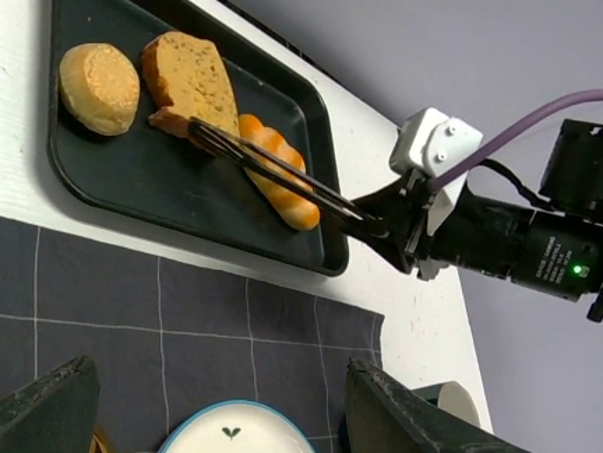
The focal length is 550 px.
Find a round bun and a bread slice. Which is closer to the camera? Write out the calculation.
Round bun: pixel (101, 85), depth ~ 38.7 cm
Bread slice: pixel (190, 77), depth ~ 48.3 cm
Depths: 38.7 < 48.3
Closer to the camera: round bun
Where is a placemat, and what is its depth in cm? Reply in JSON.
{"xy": [13, 290], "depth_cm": 33.9}
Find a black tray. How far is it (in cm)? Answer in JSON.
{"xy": [126, 192], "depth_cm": 42.5}
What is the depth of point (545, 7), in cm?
64.9
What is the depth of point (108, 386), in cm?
36.8
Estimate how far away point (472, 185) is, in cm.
92.8
